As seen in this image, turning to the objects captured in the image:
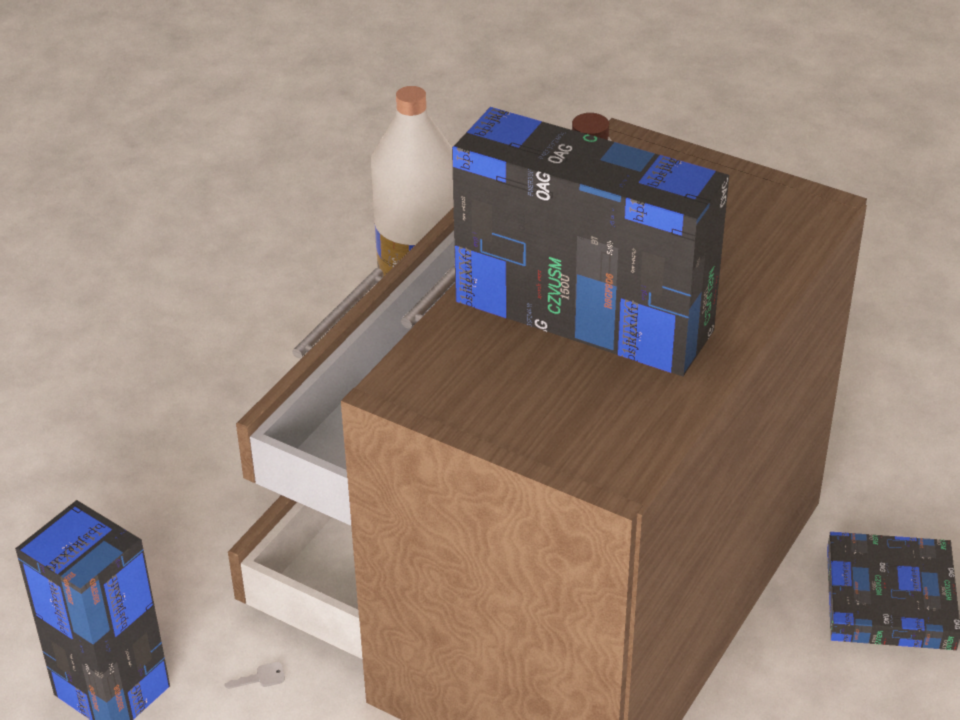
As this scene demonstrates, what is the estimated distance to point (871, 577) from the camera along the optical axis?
1.710 metres

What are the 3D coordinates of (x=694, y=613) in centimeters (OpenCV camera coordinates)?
(18.0, 21.3, 153.1)

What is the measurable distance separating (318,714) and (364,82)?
3.378 ft

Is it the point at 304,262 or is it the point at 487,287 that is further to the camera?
the point at 304,262

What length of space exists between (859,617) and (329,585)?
1.615 ft

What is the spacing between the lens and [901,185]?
87.30 inches

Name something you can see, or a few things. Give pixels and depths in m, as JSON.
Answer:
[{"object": "key", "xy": [262, 676], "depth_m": 1.659}]

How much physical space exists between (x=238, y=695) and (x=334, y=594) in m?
0.132

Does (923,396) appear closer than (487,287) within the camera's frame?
No

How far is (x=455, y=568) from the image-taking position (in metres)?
1.445

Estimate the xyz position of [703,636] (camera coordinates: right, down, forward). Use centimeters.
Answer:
(19.4, 24.0, 158.6)

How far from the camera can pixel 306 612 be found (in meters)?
1.658

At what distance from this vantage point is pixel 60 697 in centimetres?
164.2

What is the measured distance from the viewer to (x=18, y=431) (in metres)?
1.909

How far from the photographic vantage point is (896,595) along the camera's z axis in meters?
1.693

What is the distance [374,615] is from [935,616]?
0.523 metres

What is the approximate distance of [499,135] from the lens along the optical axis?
139.2 centimetres

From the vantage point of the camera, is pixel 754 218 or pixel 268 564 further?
pixel 268 564
